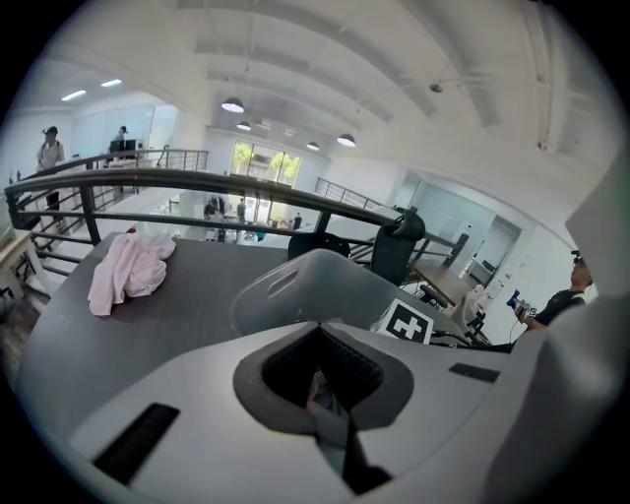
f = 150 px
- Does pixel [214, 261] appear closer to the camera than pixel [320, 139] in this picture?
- yes
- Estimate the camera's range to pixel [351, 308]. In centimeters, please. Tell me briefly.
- Roughly 32.3cm.
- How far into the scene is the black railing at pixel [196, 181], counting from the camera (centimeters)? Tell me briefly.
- About 48.5cm.
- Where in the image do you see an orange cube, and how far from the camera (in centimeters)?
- I don't see any orange cube in this image.
